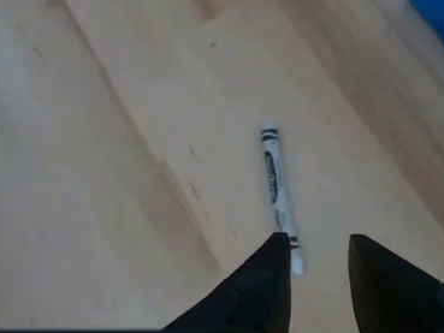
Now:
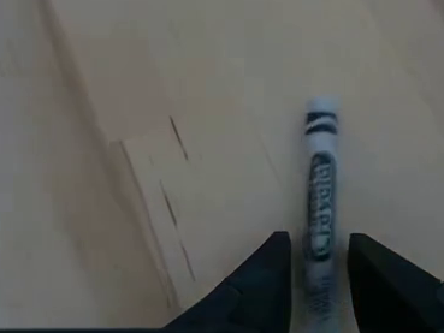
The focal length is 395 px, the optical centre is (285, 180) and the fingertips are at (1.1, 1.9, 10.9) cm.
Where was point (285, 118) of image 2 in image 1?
[249, 135]
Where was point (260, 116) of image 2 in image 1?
[236, 136]
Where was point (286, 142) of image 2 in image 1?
[251, 148]
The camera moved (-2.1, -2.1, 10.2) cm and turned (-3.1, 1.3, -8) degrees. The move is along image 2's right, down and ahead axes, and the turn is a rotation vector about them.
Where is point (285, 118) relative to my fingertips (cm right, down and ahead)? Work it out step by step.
In image 1: (249, 135)
Lens distortion: small
Corrected for the turn = (249, 135) rotated by (3.1, -1.3, 8) degrees = (248, 108)
Parallax in x = 248 − 285 = -37 px
Pixels from centre = 248 − 285 = -37 px
Depth = (focal length × move right − pixels from centre × move ahead) ÷ parallax = (395 × (-2.1) − (-37) × 10.2) ÷ (-37) = (-829.5 − (-377.4)) ÷ (-37) = -452.1 ÷ (-37) = 12.2 cm
Right of the camera = (x − centre x) × depth ÷ focal length = (285 − 285) × 12.2 ÷ 395 = 0.0 cm
Down from the camera = (y − centre y) × depth ÷ focal length = (118 − 180) × 12.2 ÷ 395 = -1.9 cm
Offset = (right, down, depth) − fingertips = (0.0, -1.9, 12.2) − (1.1, 1.9, 10.9) = (-1.1, -3.8, 1.3) cm
If I closed now, would that point be between the fingertips? no
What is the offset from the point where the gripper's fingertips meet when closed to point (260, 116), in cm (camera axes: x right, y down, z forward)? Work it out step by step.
In image 1: (236, 136)
Lens distortion: small
Corrected for the turn = (236, 136) rotated by (3.1, -1.3, 8) degrees = (235, 107)
Parallax in x = 235 − 260 = -25 px
Pixels from centre = 235 − 285 = -50 px
Depth = (focal length × move right − pixels from centre × move ahead) ÷ parallax = (395 × (-2.1) − (-50) × 10.2) ÷ (-25) = (-829.5 − (-510)) ÷ (-25) = -319.5 ÷ (-25) = 12.8 cm
Right of the camera = (x − centre x) × depth ÷ focal length = (260 − 285) × 12.8 ÷ 395 = -0.8 cm
Down from the camera = (y − centre y) × depth ÷ focal length = (116 − 180) × 12.8 ÷ 395 = -2.1 cm
Offset = (right, down, depth) − fingertips = (-0.8, -2.1, 12.8) − (1.1, 1.9, 10.9) = (-1.9, -4.0, 1.9) cm
If I closed now, would that point be between the fingertips? no
